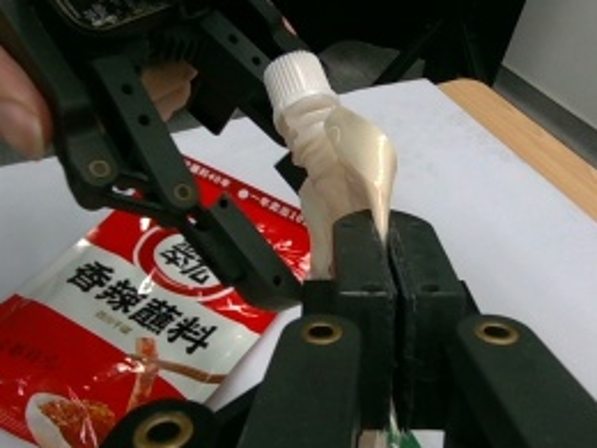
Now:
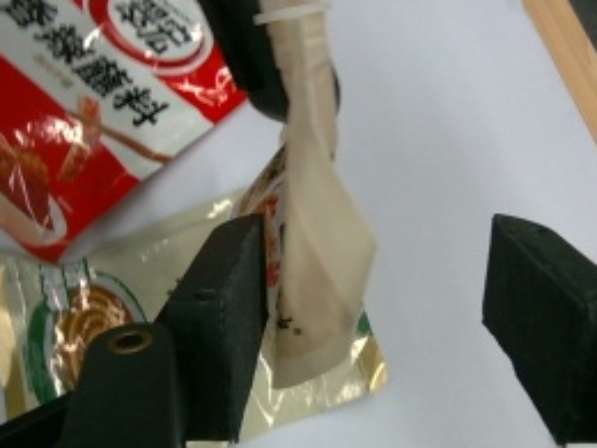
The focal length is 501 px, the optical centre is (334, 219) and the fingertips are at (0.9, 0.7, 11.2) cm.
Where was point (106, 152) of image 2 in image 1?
[166, 385]
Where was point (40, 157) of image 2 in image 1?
[106, 404]
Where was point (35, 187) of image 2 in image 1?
[103, 434]
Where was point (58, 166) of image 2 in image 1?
[123, 409]
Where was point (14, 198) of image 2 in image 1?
out of view
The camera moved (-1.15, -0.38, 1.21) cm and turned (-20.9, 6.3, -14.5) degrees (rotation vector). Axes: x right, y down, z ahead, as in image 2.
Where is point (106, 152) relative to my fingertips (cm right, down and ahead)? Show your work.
Match in image 1: (166, 385)
Lens distortion: small, but the shift is too small to rely on once the turn is undone
Depth ≈ 26.6 cm
Right of the camera = (x - centre x) × depth / focal length = (106 - 334) × 26.6 / 501 = -12.1 cm
Down from the camera = (y - centre y) × depth / focal length = (152 - 219) × 26.6 / 501 = -3.6 cm
Offset = (right, down, depth) - fingertips = (-12.1, -3.6, 26.6) - (0.9, 0.7, 11.2) = (-13.0, -4.3, 15.4) cm
Between the fingers? no
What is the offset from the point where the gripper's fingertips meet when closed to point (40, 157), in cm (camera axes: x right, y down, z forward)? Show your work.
Match in image 1: (106, 404)
Lens distortion: small
Corrected for the turn = (106, 404) rotated by (20.9, -6.3, 14.5) degrees = (31, 151)
Shift in x = 31 - 40 = -9 px, too small to triangulate
Depth ≈ 25.2 cm
Right of the camera = (x - centre x) × depth / focal length = (40 - 334) × 25.2 / 501 = -14.8 cm
Down from the camera = (y - centre y) × depth / focal length = (157 - 219) × 25.2 / 501 = -3.1 cm
Offset = (right, down, depth) - fingertips = (-14.8, -3.1, 25.2) - (0.9, 0.7, 11.2) = (-15.7, -3.8, 14.0) cm
Between the fingers? no
